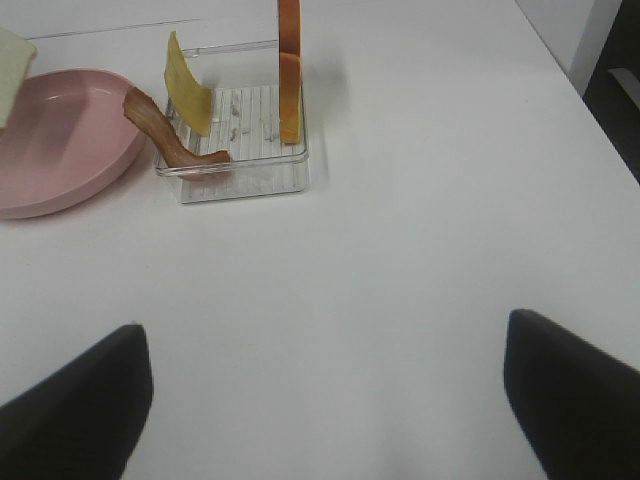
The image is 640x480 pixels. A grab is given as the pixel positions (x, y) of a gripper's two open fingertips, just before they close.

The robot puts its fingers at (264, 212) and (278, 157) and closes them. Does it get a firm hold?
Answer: No

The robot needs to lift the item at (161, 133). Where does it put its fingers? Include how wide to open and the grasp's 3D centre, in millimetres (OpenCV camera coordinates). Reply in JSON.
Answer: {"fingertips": [[216, 200], [239, 144]], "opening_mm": 75, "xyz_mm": [-87, -47, 473]}

